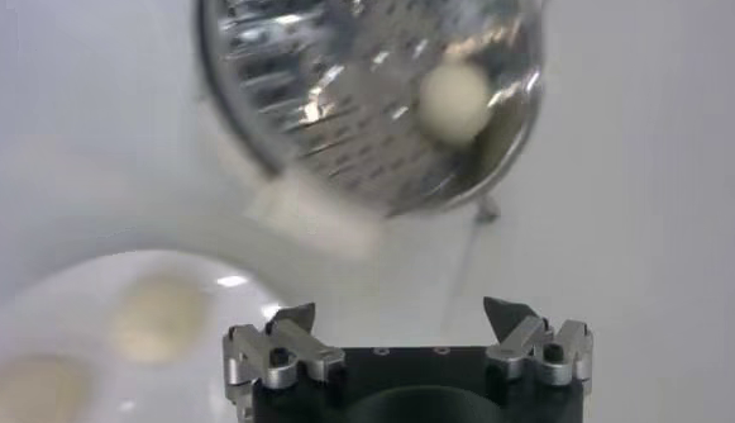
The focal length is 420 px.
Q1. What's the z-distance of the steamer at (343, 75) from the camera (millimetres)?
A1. 371 millimetres.

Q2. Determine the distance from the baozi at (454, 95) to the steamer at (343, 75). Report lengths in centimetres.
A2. 10.9 centimetres.

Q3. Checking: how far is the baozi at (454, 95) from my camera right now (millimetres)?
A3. 397 millimetres.

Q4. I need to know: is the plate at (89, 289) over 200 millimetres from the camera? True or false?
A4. True.

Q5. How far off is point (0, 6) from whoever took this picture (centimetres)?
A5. 38.6 centimetres.

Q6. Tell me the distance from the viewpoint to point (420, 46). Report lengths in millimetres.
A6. 406 millimetres.

